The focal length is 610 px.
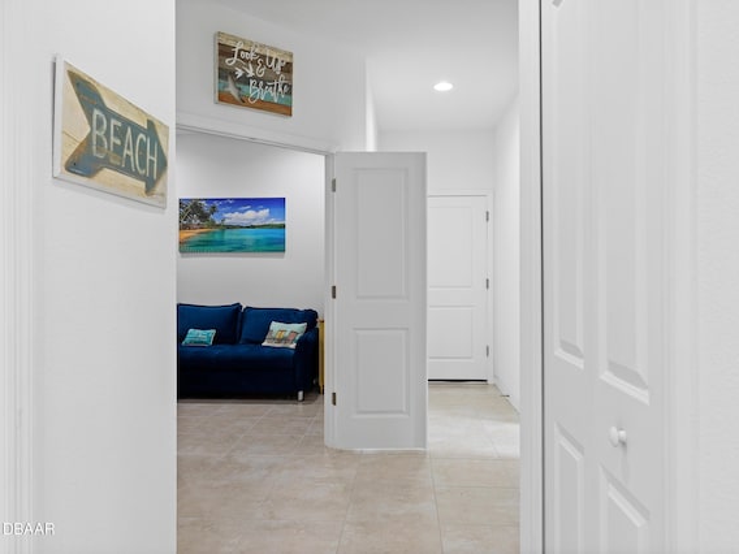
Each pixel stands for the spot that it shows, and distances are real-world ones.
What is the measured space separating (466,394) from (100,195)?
5032mm

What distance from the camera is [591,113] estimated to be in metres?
1.28

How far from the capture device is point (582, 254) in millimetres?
1338

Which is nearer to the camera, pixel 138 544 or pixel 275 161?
pixel 138 544

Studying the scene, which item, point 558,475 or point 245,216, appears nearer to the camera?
point 558,475

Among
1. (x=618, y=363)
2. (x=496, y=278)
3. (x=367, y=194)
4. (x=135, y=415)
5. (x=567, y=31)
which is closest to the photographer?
(x=618, y=363)

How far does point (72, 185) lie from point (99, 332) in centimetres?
39

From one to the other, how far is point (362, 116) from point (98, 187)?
10.8 feet

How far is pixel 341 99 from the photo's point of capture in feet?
14.5

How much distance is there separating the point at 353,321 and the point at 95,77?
2.79m

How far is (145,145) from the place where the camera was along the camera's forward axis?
1.83 meters

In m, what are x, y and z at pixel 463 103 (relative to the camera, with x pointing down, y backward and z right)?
(-1.63, -5.75, 0.88)

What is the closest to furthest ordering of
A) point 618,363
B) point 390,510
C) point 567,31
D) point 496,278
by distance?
point 618,363, point 567,31, point 390,510, point 496,278

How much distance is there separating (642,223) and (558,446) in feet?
2.36

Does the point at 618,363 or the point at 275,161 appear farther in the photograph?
the point at 275,161

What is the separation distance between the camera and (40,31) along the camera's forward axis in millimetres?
1336

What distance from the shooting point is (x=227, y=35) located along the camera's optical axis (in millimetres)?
3666

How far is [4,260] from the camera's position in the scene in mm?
1229

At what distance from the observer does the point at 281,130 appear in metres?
3.99

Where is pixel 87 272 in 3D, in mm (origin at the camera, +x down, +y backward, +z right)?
(-11, -1527, -703)

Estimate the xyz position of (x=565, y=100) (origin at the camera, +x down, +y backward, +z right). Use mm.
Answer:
(-419, -1459, 466)

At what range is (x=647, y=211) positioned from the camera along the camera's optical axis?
1005 millimetres

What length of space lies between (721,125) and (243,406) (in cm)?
522
